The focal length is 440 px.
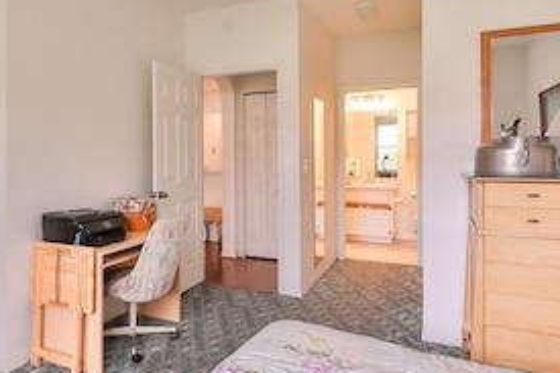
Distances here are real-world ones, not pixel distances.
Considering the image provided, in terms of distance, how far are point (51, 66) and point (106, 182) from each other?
3.16 feet

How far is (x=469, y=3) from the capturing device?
302 centimetres

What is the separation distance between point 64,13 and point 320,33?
277cm

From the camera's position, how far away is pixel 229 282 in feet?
14.5

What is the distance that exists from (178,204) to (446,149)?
2.16 meters

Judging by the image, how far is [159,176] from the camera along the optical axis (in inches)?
140

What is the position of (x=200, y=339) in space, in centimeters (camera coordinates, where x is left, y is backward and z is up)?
(59, -304, -102)

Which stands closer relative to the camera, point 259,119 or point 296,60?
point 296,60

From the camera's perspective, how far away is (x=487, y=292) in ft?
8.51

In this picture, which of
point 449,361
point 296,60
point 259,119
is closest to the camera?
point 449,361

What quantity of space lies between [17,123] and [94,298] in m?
1.12

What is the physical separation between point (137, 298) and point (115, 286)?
7.2 inches

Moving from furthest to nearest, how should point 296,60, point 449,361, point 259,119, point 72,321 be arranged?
point 259,119
point 296,60
point 72,321
point 449,361

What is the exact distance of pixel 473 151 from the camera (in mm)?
3114

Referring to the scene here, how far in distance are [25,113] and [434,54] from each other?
2.67 meters

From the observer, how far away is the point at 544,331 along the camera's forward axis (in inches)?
99.6

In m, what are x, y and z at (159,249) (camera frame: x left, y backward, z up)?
(0.76, -2.60, -0.37)

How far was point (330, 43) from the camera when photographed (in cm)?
514

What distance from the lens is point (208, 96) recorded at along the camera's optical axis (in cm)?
605

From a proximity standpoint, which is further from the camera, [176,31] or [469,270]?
[176,31]

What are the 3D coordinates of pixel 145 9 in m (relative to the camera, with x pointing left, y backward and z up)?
(1.19, -3.52, 1.54)

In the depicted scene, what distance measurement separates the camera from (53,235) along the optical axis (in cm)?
249

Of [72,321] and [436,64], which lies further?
[436,64]
